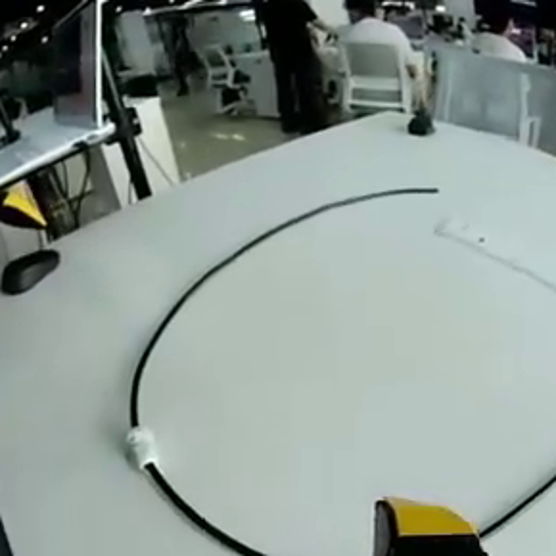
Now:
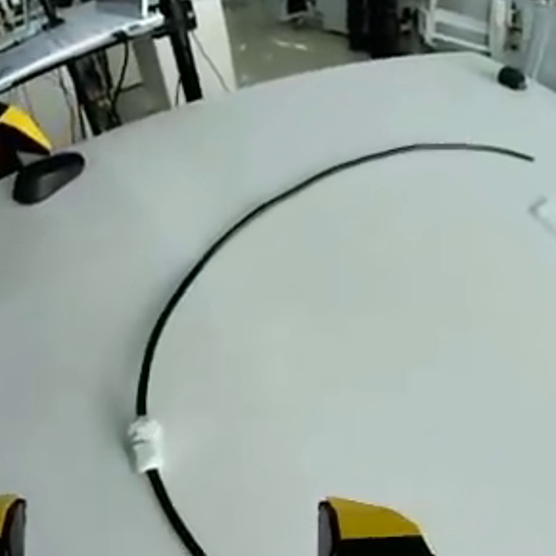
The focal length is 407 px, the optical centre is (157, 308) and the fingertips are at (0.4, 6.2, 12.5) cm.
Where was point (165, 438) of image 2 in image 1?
[157, 439]
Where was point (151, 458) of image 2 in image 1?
[147, 455]
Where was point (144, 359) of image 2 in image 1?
[132, 389]
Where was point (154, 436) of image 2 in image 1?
[147, 438]
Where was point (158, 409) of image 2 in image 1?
[147, 421]
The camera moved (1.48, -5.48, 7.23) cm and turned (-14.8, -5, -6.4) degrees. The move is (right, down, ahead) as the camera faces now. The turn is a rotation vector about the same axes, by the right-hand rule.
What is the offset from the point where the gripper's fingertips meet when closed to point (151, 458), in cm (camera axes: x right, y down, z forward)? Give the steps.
Same point in image 1: (147, 455)
Lens distortion: small
With the camera's turn undone = (147, 455) rotated by (14.8, 5, 6.4) degrees = (172, 344)
Shift in y = 344 − 458 = -114 px
Pixels from centre = 344 − 308 = 36 px
Depth = (focal length × move down − pixels from centre × move ahead) ÷ shift = (407 × (-5.48) − 36 × 7.23) ÷ (-114) = (-2230.36 − 260.28) ÷ (-114) = -2490.64 ÷ (-114) = 21.8 cm
Right of the camera ≈ -0.3 cm
Down from the camera ≈ 8.5 cm
From the fingertips = (right, down, depth) − fingertips = (-0.3, 8.5, 21.8) − (0.4, 6.2, 12.5) = (-0.7, 2.3, 9.3) cm
Between the fingers? no
